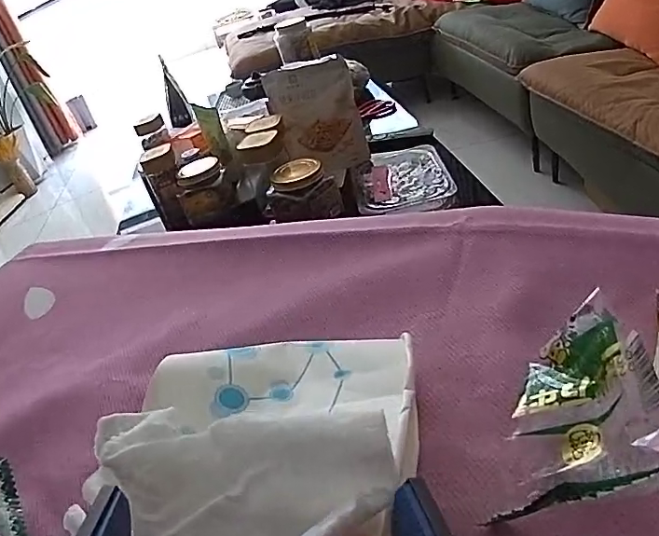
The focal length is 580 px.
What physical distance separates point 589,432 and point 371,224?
0.527 ft

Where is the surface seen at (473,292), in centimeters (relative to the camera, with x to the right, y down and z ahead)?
(5.6, 0.8, 21.5)

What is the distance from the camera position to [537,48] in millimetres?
1453

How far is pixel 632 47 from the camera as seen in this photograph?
133.8cm

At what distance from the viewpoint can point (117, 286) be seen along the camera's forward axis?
290 mm

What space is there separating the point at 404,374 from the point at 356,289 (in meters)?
0.081

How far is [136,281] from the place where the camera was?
0.289m

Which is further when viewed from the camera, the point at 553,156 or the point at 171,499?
the point at 553,156

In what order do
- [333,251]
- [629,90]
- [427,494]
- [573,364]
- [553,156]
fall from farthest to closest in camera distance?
[553,156] > [629,90] > [333,251] > [573,364] > [427,494]

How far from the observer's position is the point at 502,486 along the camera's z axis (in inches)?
5.97

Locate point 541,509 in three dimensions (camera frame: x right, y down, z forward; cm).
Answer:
(6.1, 6.4, 14.2)

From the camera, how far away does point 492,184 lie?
1.634m

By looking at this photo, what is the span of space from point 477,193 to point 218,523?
2.569 feet

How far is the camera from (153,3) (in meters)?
4.122

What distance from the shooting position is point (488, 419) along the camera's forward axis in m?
0.172

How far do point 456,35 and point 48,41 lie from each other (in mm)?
3583

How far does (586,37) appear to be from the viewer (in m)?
1.452

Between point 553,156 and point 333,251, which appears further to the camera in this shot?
point 553,156

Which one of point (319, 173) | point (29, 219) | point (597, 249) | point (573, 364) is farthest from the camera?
point (29, 219)

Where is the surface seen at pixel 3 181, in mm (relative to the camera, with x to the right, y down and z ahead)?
(-1796, -546, 2822)

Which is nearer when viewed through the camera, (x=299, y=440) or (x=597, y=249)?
(x=299, y=440)

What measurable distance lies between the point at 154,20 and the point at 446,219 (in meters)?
4.616
